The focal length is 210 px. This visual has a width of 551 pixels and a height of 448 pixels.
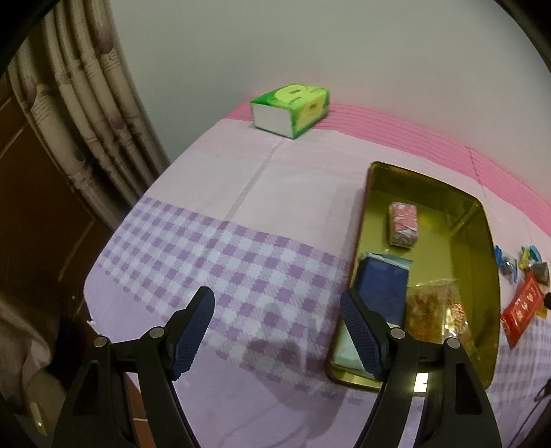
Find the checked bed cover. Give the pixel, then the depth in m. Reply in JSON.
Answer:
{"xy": [241, 207], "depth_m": 0.261}

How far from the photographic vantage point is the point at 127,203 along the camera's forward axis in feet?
2.493

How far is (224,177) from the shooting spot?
0.979 feet

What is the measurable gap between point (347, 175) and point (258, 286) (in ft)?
0.640

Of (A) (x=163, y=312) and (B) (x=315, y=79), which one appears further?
(B) (x=315, y=79)

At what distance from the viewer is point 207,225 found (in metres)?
0.250

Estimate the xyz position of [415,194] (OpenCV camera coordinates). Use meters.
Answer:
(0.185, -0.051, 0.234)

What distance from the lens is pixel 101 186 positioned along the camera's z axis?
0.621m

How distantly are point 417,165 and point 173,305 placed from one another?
408mm

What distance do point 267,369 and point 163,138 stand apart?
0.953 meters

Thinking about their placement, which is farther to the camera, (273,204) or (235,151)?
(235,151)

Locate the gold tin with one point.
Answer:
(482,214)

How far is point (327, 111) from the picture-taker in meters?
0.381

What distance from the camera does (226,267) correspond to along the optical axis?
0.216 metres

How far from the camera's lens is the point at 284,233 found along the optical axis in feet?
0.764

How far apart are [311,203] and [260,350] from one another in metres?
0.175

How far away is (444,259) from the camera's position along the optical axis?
195 millimetres

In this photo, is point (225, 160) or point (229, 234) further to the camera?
point (225, 160)

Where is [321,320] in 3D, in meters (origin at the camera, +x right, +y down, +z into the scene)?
(0.041, 0.079, 0.177)
